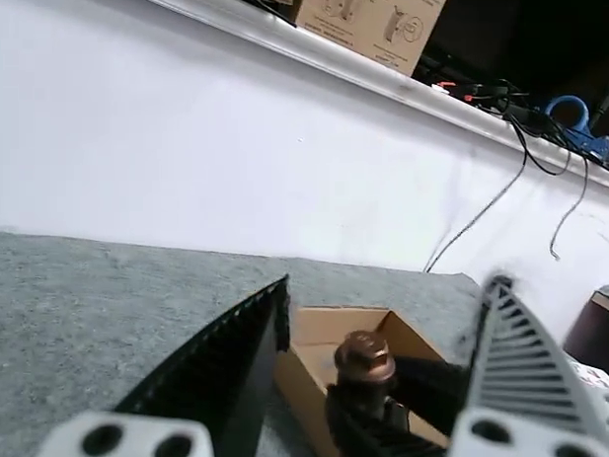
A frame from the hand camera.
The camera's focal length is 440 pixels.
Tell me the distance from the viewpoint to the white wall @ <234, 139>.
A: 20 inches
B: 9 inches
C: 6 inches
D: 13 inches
A

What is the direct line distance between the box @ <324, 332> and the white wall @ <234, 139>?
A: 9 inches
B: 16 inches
A

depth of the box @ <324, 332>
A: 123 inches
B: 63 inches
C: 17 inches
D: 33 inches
C

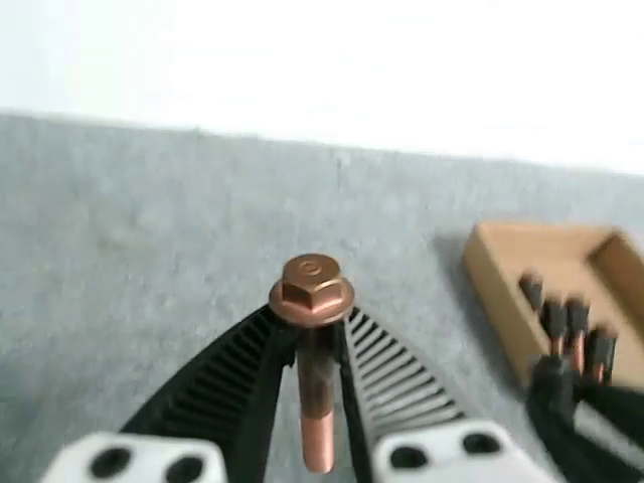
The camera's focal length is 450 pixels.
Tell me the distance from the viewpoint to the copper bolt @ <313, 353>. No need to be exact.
5 inches

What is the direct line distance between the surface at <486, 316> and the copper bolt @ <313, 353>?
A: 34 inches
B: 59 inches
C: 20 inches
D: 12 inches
D

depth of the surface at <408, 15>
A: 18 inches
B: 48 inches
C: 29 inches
A

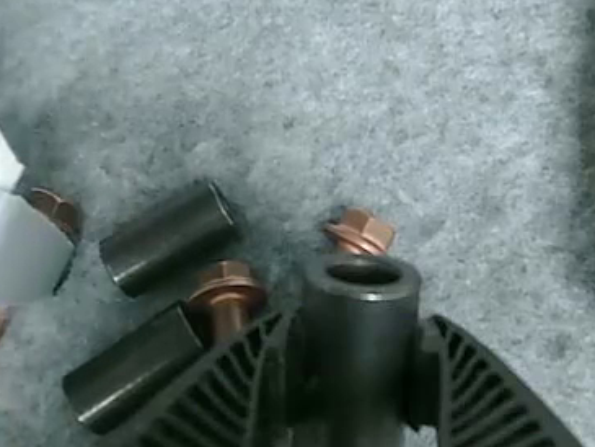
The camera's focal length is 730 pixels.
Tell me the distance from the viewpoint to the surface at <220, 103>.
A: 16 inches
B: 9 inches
B

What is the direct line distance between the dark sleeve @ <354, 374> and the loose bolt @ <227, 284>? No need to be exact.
3 inches

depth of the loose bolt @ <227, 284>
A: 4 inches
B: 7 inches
B

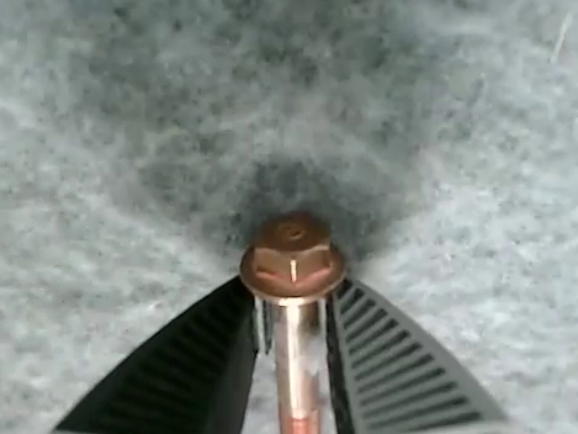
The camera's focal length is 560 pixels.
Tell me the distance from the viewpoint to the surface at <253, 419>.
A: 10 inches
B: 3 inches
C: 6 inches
C

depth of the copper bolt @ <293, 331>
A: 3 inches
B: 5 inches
B

